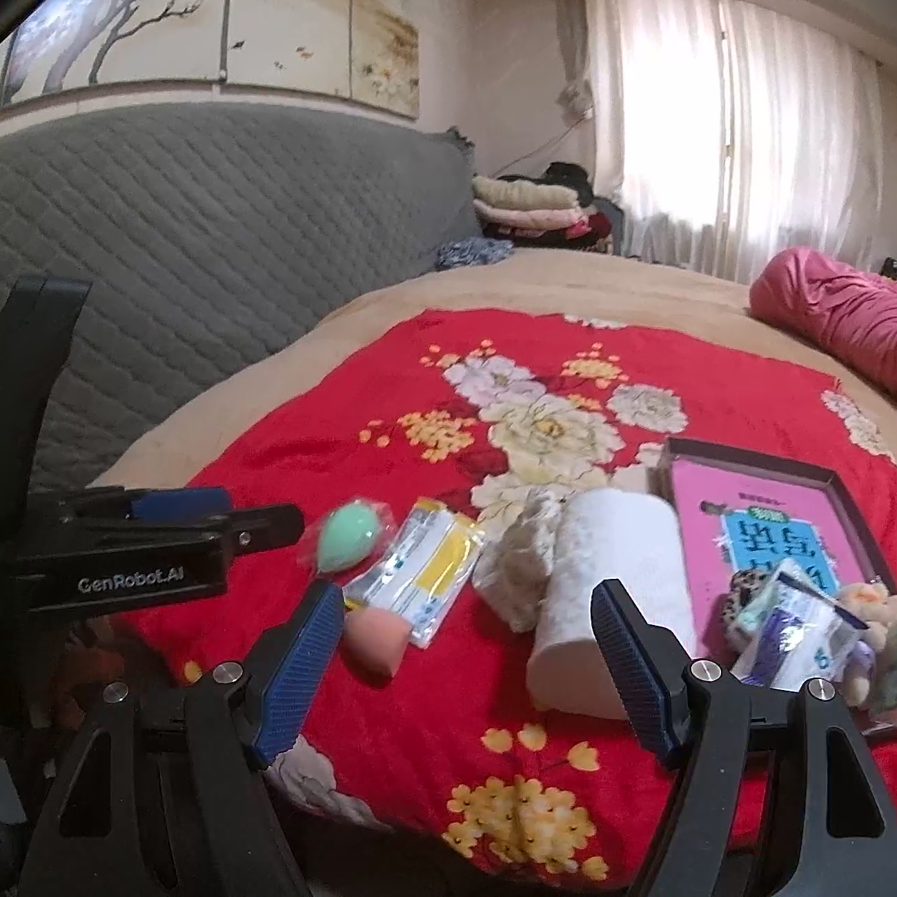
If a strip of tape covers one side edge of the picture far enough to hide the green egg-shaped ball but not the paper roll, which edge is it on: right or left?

left

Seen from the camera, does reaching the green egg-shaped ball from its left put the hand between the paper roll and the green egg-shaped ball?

no

